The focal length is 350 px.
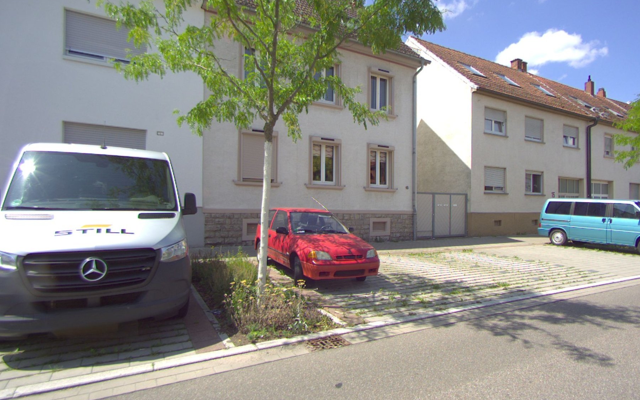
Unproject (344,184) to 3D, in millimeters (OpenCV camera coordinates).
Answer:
(950, -575, 13374)

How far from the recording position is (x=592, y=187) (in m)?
23.5

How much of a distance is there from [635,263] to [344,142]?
30.8 ft

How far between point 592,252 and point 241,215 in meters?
11.3

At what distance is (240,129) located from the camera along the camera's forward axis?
11.4 meters

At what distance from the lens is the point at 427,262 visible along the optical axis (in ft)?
27.1

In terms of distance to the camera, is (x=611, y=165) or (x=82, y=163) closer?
(x=82, y=163)

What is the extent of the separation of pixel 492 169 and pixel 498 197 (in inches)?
56.3

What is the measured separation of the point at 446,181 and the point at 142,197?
16.3 m

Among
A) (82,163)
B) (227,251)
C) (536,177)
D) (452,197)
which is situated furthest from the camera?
(536,177)

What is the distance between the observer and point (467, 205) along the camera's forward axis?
16.8 m

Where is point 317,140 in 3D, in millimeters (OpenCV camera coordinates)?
(-79, -2125, 13081)

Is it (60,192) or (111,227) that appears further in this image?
(60,192)

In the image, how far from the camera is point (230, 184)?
37.1ft

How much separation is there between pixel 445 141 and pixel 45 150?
16871 millimetres

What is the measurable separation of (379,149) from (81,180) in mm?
11101

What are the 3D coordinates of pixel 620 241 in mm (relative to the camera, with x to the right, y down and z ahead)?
(10601, 1394, 12162)

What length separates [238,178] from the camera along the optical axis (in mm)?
11438

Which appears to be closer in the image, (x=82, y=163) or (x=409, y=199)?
(x=82, y=163)

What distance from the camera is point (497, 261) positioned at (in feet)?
29.0

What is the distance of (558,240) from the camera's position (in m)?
14.1

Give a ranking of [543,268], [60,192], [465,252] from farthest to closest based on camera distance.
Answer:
[465,252] > [543,268] > [60,192]

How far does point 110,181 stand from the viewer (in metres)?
5.45
